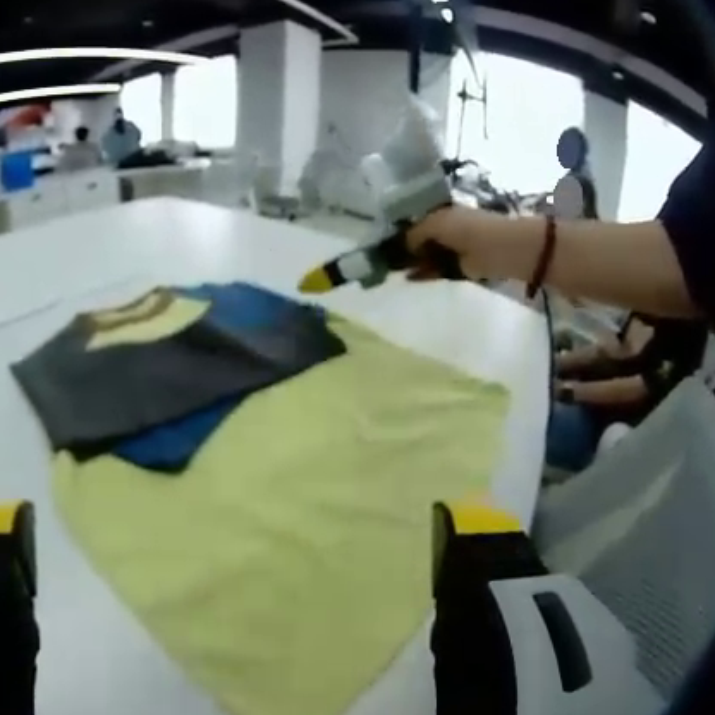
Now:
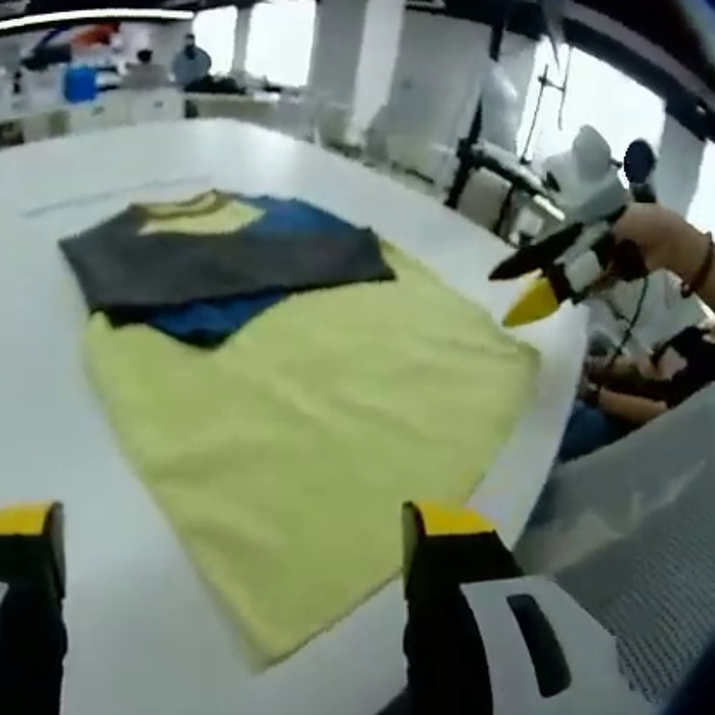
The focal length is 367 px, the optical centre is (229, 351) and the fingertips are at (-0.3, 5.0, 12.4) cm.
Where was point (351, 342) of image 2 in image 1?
[314, 438]
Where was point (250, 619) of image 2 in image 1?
out of view
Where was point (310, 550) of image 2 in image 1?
[310, 655]
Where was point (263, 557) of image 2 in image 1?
[265, 669]
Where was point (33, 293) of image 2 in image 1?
out of view
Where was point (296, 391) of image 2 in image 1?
[267, 504]
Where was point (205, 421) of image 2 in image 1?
[184, 553]
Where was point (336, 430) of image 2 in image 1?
[313, 537]
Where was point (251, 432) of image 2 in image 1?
[231, 558]
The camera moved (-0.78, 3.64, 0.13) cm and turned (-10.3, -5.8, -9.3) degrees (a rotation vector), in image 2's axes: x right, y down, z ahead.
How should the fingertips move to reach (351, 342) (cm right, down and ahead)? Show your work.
Same point in image 1: (314, 438)
Lens distortion: too large to triangulate
Depth ≈ 26.4 cm
Right of the camera ≈ 9.2 cm
Down from the camera ≈ -0.6 cm
From the fingertips = (right, down, depth) - fingertips = (9.2, -0.6, 26.4) - (-0.3, 5.0, 12.4) = (9.5, -5.6, 14.0) cm
Between the fingers? no
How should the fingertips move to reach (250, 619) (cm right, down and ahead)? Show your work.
Same point in image 1: out of view, so can't triangulate
Depth ≈ 12.6 cm
Right of the camera ≈ 0.9 cm
Down from the camera ≈ 11.5 cm
From the fingertips = (right, down, depth) - fingertips = (0.9, 11.5, 12.6) - (-0.3, 5.0, 12.4) = (1.2, 6.5, 0.2) cm
Between the fingers? no
